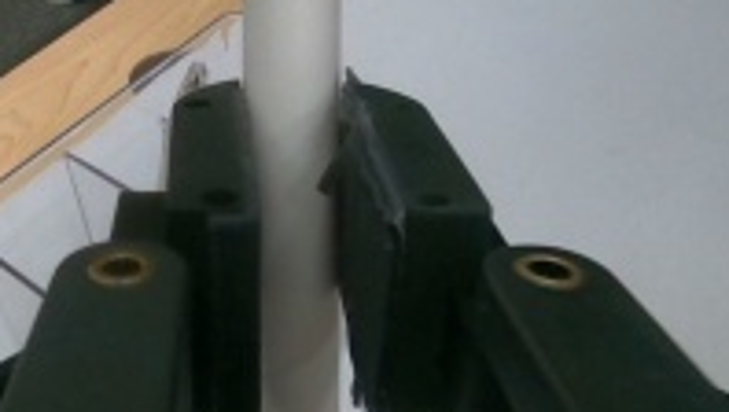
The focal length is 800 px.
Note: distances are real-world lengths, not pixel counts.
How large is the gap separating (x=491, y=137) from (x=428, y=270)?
31.3 cm

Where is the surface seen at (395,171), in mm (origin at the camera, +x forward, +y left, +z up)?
(93, -3, 4)

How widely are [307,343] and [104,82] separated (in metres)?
0.378

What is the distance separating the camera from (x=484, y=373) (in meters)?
0.083

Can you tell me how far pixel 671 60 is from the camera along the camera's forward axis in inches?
17.38

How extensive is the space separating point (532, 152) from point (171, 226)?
318mm

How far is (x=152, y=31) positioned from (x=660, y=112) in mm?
286

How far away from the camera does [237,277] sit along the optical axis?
0.085 m

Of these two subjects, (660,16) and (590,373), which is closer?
(590,373)

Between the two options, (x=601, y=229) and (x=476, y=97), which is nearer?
(x=601, y=229)

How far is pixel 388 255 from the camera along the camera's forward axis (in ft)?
0.286

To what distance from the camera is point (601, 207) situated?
1.198ft

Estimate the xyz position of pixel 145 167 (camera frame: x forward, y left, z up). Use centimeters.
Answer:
(26.6, 7.5, 1.3)

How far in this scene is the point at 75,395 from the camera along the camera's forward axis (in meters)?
0.061

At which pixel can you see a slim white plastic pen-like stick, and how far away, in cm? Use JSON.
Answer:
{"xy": [292, 263], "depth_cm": 10.5}

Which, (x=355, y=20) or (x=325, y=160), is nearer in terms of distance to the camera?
(x=325, y=160)

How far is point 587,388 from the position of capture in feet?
0.222

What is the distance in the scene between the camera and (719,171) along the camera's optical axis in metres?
0.384
